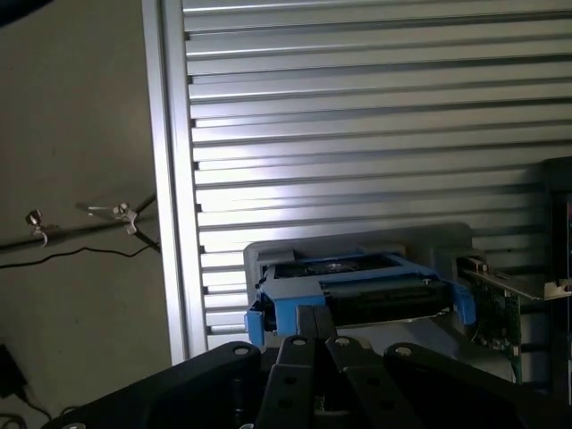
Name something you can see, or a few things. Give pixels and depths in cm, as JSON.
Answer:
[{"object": "disk", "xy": [357, 288], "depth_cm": 19.8}]

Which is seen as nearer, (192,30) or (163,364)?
(192,30)

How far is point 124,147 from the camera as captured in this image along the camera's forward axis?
3.944ft

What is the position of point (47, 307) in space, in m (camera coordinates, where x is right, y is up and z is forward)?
(-0.854, -0.321, 1.248)

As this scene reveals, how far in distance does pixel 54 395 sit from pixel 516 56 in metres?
1.621

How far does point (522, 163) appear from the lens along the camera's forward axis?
33.4cm

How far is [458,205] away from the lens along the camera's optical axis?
337 millimetres

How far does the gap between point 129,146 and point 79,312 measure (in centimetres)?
61.7

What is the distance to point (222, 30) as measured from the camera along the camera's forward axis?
0.328 metres

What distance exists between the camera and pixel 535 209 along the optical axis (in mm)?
336

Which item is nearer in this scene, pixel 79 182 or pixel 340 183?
pixel 340 183

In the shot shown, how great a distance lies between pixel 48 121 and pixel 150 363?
91.8 cm

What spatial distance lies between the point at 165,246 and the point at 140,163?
0.969 metres

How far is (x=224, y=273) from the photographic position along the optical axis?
340 mm

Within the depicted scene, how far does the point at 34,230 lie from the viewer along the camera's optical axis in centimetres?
52.7

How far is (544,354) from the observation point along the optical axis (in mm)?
343

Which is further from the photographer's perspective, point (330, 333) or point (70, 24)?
point (70, 24)

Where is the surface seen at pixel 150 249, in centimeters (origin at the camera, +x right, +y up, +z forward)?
(-46.4, -10.8, 120.6)
